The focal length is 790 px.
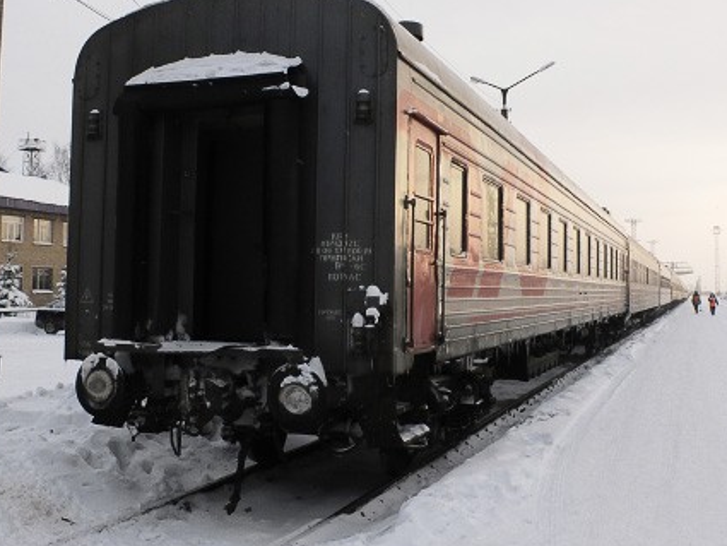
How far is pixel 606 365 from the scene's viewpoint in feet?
50.9

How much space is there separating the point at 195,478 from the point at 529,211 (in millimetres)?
5306

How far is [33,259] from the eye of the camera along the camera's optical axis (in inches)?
1635

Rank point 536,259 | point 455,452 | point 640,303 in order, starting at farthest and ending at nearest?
point 640,303
point 536,259
point 455,452

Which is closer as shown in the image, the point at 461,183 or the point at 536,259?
the point at 461,183

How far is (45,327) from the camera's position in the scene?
24.9m

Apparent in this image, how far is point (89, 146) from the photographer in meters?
6.54

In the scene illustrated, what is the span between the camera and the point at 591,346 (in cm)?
1776

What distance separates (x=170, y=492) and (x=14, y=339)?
17.5 meters

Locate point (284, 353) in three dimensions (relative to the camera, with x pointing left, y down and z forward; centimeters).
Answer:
(53, 54, 535)

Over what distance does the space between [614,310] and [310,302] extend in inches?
593

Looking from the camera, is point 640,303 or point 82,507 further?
point 640,303

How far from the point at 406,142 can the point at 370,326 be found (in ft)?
4.63

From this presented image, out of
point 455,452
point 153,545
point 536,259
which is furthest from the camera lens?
point 536,259

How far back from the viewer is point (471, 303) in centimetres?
726

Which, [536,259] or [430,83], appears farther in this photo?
[536,259]

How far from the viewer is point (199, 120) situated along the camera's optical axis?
6.08m

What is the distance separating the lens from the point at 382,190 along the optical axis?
556cm

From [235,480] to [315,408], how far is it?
1.61m

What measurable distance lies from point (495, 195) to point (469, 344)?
6.27ft

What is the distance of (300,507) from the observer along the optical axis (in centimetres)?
620

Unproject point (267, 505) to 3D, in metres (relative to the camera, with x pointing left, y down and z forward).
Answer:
(0.75, 1.82, 6.22)

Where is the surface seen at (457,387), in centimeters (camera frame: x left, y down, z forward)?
(-90, 109, 749)
